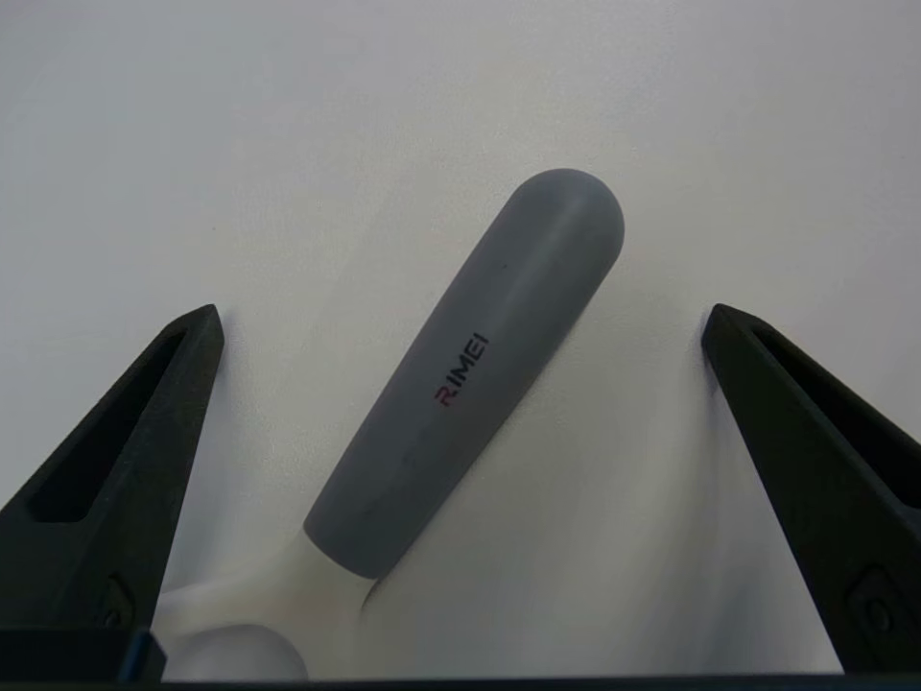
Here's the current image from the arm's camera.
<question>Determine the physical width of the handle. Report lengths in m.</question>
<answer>0.023</answer>
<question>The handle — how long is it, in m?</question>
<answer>0.088</answer>
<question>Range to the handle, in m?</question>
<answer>0.114</answer>
